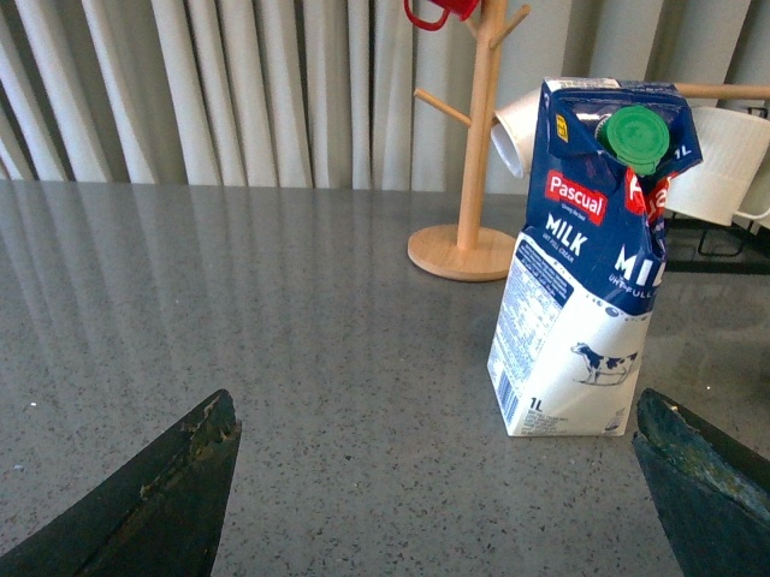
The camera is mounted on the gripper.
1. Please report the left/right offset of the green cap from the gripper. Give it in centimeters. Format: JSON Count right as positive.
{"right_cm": 11}
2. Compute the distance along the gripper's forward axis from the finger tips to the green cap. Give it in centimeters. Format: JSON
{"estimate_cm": 15}
